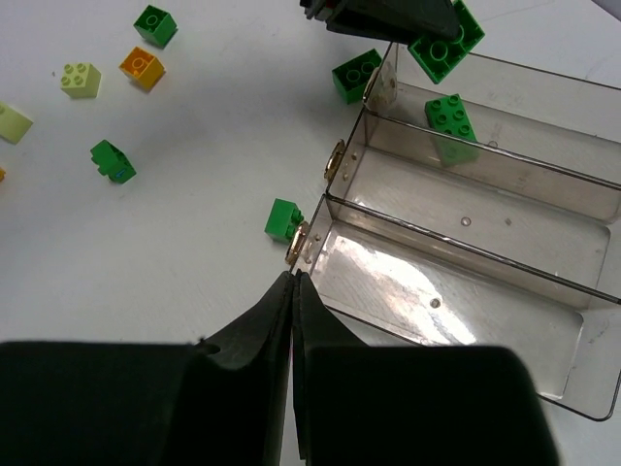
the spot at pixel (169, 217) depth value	38 centimetres
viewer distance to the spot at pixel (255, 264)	36 centimetres
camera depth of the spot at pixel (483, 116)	36 centimetres
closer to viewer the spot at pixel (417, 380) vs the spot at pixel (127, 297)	The spot at pixel (417, 380)
